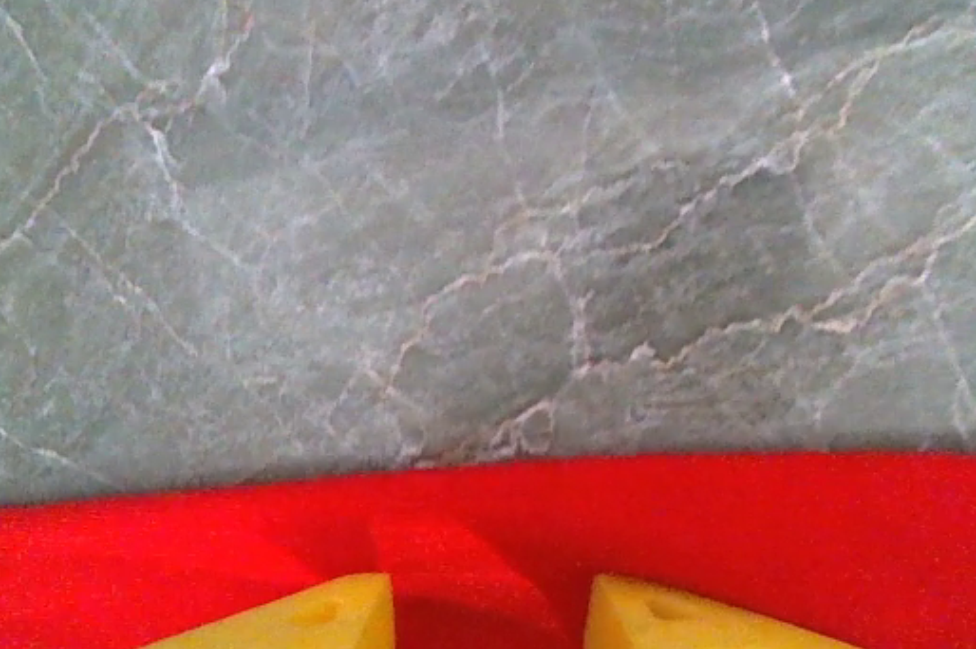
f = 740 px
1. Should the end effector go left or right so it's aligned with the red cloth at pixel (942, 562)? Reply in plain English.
Looks like right.
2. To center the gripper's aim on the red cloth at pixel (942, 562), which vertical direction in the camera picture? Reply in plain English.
Shift up, then it points at the red cloth at pixel (942, 562).
